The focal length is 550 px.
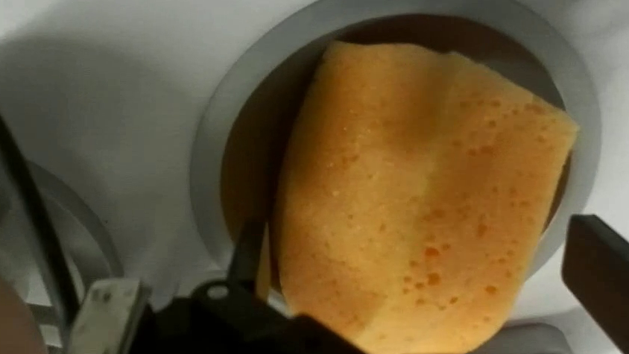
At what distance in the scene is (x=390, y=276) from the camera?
186 mm

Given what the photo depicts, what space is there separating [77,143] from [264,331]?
0.14 meters

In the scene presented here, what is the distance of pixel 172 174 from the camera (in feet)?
0.71

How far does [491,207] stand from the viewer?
0.18 m

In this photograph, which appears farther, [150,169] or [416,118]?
[150,169]

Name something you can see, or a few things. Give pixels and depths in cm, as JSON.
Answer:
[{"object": "round sink", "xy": [579, 83], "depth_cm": 20.2}, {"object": "yellow sponge", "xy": [420, 196], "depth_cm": 17.9}]

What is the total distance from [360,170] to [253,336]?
0.10 meters

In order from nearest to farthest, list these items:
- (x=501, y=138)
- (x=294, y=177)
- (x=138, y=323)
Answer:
(x=138, y=323) → (x=501, y=138) → (x=294, y=177)

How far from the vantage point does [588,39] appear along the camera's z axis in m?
0.19

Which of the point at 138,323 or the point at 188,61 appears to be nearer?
the point at 138,323

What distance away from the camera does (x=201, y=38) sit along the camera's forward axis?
0.622ft

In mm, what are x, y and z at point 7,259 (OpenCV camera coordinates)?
(-121, 33, 217)

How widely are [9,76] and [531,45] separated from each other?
7.26 inches

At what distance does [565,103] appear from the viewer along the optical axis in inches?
8.06

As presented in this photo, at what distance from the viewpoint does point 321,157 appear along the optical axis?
7.61 inches

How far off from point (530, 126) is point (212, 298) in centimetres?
12.0

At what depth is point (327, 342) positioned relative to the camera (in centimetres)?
9.2

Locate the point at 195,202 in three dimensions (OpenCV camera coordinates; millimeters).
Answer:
(-48, 10, 223)
